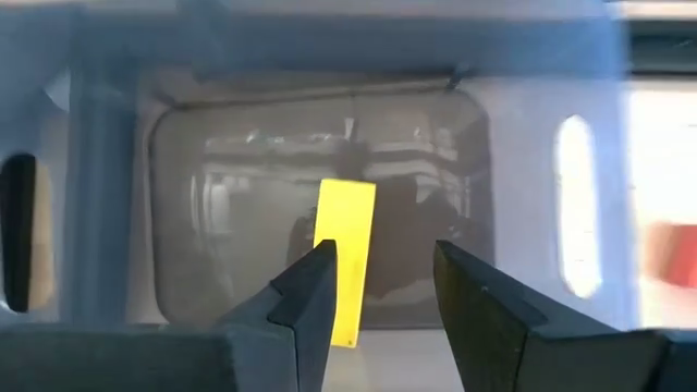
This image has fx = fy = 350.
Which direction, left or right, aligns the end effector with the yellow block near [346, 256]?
Left

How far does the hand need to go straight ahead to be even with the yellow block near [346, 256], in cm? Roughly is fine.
5cm

